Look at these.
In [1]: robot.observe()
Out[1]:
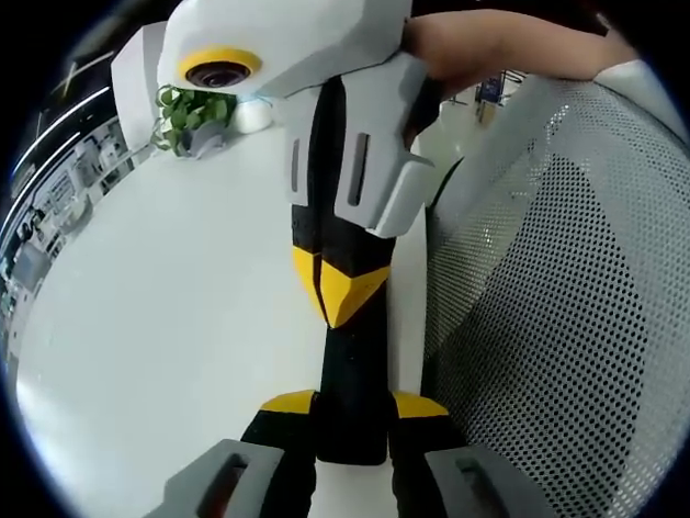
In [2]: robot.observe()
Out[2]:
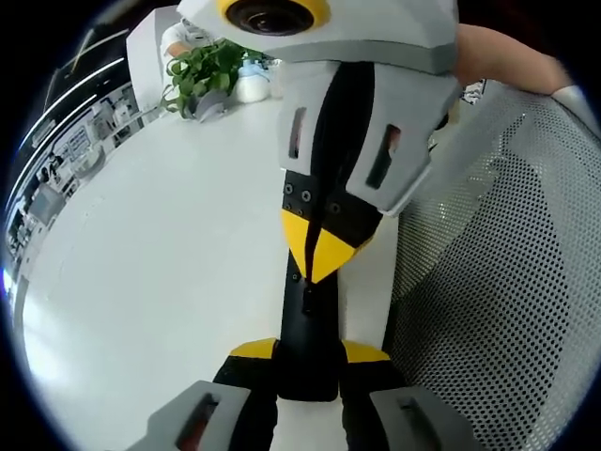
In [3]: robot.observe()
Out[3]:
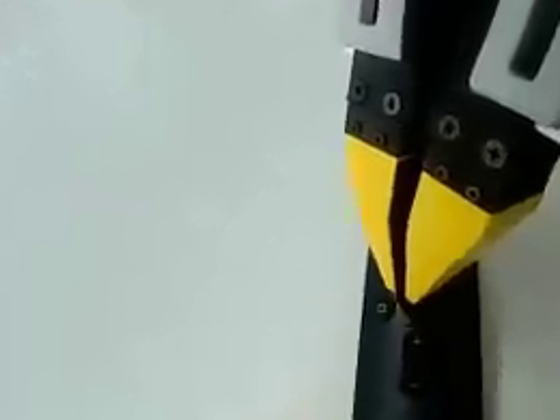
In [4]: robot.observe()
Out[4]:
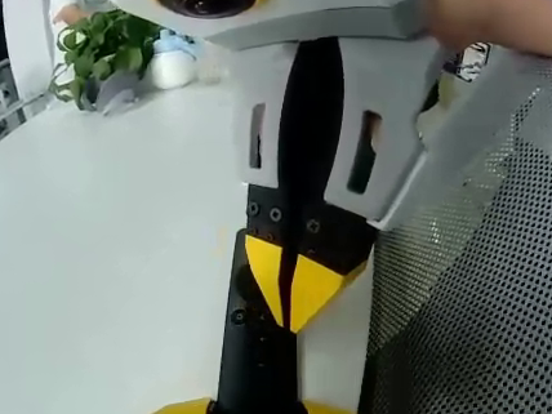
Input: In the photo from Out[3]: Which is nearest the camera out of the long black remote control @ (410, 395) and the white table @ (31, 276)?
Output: the long black remote control
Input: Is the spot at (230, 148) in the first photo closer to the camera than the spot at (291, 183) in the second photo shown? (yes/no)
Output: no
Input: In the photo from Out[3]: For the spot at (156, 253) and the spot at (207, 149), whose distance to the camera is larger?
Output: the spot at (207, 149)
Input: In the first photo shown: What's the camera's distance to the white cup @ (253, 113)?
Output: 490 mm
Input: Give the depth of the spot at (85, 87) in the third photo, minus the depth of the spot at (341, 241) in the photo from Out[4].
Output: 236 mm
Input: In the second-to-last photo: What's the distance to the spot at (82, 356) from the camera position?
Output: 177 mm
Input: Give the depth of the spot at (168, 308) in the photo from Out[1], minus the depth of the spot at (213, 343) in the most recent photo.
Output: 33 mm
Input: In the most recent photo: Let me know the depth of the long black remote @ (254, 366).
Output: 105 mm
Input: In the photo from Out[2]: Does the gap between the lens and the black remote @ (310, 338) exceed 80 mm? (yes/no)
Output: yes
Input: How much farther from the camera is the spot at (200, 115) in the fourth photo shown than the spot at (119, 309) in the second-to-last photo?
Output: 223 mm
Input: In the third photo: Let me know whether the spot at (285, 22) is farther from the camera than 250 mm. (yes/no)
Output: yes
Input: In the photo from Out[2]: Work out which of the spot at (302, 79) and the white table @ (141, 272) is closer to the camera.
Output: the spot at (302, 79)
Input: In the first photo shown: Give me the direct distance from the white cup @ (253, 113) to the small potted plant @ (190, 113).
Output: 175 mm
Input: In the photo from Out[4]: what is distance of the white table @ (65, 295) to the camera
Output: 151 mm
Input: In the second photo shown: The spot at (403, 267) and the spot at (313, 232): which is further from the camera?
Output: the spot at (403, 267)
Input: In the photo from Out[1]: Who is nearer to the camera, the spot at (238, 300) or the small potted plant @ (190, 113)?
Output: the spot at (238, 300)
